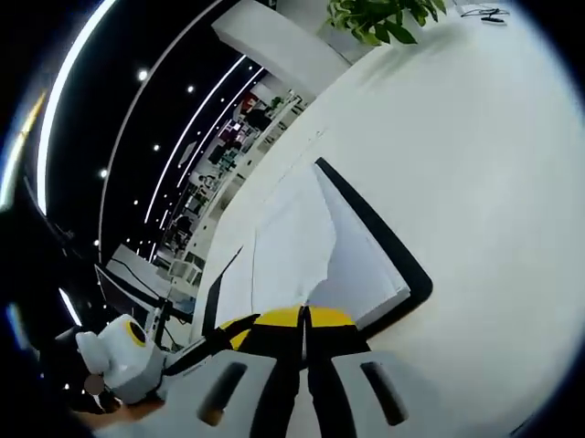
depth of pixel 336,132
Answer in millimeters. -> 375
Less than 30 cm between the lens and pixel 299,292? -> Yes.
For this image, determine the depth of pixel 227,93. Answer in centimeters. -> 480.8
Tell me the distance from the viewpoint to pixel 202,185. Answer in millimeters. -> 5204
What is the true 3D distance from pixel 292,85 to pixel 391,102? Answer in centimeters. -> 277.7
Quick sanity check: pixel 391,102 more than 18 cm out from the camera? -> Yes.
